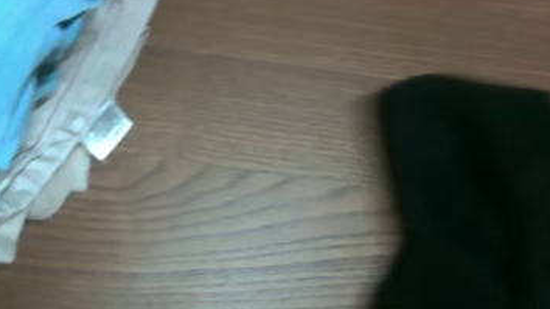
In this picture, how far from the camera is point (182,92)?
0.373 m
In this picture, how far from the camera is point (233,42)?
0.397 m
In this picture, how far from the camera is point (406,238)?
0.390 m
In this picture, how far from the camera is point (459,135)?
0.414 m
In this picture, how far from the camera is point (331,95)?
0.407 m
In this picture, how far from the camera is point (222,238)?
0.351 m
